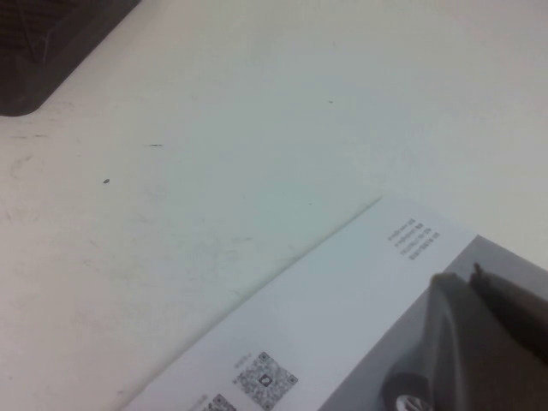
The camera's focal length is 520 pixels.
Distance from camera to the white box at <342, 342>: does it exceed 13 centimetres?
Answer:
Yes.
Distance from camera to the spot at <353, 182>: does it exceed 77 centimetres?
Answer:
No.
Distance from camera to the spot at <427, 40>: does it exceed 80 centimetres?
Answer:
No.
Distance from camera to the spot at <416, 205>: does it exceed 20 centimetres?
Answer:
Yes.
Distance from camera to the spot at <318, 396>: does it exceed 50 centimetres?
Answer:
No.
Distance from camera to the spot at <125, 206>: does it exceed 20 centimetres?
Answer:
Yes.
